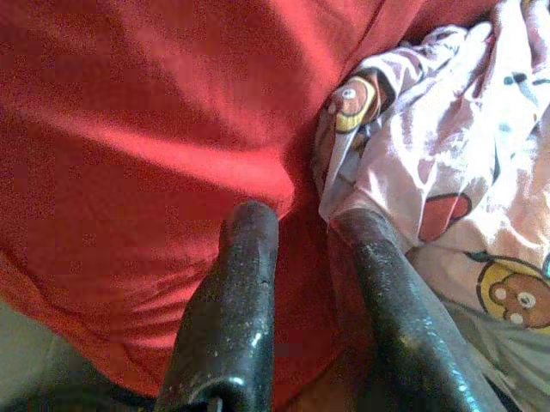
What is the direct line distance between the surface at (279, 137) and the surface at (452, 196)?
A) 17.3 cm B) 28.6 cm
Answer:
A)
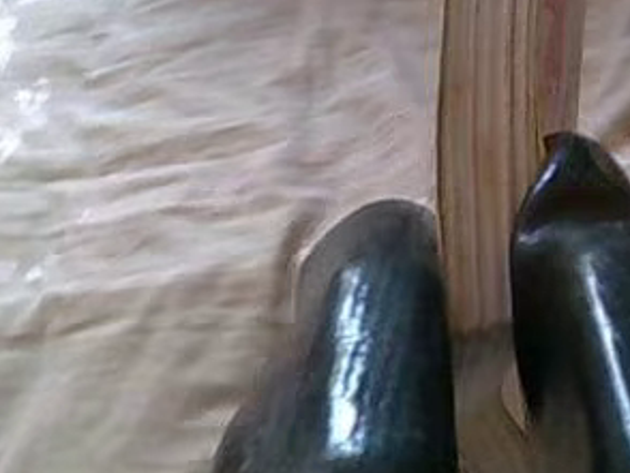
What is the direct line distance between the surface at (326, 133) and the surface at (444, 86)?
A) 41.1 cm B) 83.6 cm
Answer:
A)
